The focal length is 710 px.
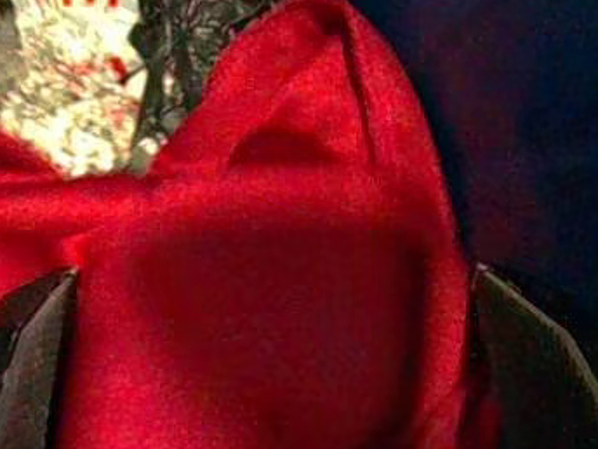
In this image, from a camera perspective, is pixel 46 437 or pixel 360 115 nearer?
pixel 46 437

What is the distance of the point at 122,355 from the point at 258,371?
0.065 feet

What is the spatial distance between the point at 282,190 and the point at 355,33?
3.6cm

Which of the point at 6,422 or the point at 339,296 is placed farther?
the point at 339,296

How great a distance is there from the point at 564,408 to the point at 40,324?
65 millimetres

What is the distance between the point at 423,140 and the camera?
0.417ft

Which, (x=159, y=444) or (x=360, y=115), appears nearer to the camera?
(x=159, y=444)

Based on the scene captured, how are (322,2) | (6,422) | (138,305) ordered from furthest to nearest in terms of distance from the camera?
(322,2) → (138,305) → (6,422)

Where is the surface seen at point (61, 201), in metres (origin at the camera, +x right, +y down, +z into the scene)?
(-0.040, -0.004, 0.116)

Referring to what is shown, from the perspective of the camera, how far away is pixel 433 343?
0.113m

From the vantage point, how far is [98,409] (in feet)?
0.312

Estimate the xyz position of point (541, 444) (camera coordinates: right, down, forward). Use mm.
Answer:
(30, 27, 93)

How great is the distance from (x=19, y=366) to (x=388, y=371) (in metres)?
0.055

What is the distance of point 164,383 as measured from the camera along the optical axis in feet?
0.319

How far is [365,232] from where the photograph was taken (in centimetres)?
11.4

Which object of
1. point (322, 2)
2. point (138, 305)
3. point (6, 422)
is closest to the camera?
point (6, 422)

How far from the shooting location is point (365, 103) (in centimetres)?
12.7

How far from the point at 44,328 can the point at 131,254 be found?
0.78 inches

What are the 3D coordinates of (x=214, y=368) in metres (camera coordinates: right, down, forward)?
(-0.012, 0.020, 0.101)

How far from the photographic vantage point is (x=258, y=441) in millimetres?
100

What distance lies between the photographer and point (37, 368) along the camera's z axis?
9.0 centimetres

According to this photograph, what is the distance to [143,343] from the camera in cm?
10.0
